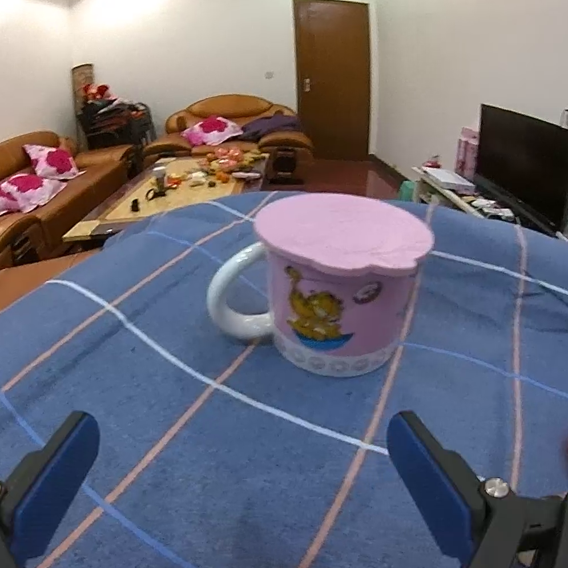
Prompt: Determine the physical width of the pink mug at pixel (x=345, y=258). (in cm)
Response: 9.5 cm

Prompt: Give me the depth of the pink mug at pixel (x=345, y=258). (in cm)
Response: 15.5 cm

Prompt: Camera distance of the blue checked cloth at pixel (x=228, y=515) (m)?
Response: 0.135 m

